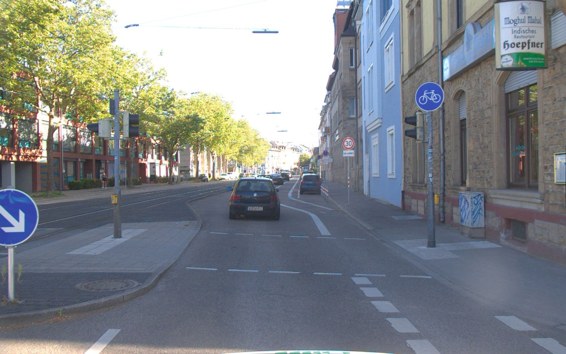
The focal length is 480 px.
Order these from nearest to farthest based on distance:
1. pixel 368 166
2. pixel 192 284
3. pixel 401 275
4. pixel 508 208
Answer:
pixel 192 284, pixel 401 275, pixel 508 208, pixel 368 166

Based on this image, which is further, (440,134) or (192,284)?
(440,134)

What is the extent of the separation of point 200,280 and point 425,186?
10.8 m

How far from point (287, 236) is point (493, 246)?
476 cm

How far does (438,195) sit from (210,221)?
282 inches

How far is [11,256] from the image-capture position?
8.65 meters

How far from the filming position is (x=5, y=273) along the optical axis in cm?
721

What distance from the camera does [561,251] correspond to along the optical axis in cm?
789

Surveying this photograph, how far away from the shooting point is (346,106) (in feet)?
120

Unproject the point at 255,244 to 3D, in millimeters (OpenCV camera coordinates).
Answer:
(-718, 1514, 10669)

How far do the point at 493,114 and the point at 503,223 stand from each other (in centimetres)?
234

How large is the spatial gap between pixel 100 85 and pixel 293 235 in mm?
29242

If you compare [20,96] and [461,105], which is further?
[20,96]

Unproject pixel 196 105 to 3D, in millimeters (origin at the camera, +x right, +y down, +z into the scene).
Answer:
(-13549, -9780, 70801)

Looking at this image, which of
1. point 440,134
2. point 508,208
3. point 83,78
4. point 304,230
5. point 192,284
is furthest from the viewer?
point 83,78

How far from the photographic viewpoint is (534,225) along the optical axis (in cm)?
883

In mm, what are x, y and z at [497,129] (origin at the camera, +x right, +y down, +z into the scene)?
(4661, -932, 10571)

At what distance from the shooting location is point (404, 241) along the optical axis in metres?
11.4

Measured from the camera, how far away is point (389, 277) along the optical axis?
740 centimetres

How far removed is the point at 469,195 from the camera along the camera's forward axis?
1122 centimetres

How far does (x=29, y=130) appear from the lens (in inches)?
1682

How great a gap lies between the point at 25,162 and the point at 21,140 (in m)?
1.85

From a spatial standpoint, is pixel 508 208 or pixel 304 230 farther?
pixel 304 230
